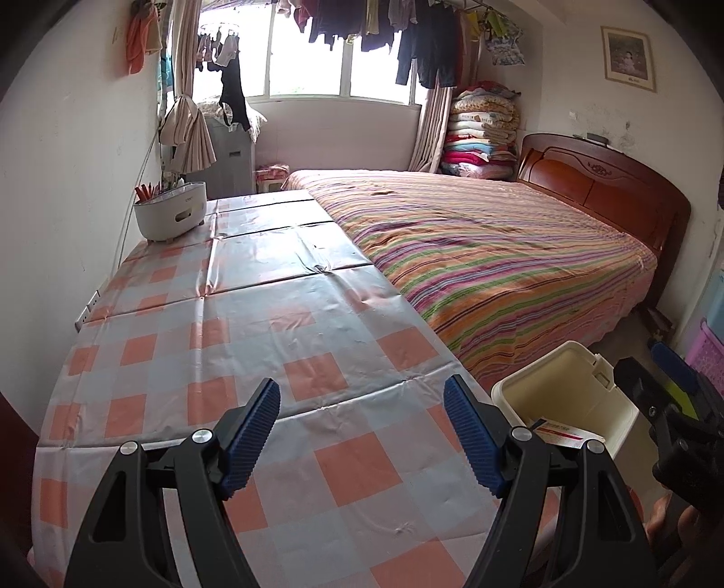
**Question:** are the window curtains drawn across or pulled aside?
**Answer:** pulled aside

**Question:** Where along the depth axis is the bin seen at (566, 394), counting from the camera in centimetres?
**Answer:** 34.2

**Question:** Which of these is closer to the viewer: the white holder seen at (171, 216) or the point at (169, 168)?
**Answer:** white holder seen at (171, 216)

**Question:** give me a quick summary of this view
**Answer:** A bedroom with a table under a checked cover beside a bed with a striped spread, clothes hanging by the window, and black and blue grippers in the foreground.

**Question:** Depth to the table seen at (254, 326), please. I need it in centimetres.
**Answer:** 34.0

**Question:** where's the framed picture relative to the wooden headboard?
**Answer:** It's hanging on the wall above the headboard.

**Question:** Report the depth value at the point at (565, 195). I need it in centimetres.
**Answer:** 165.8

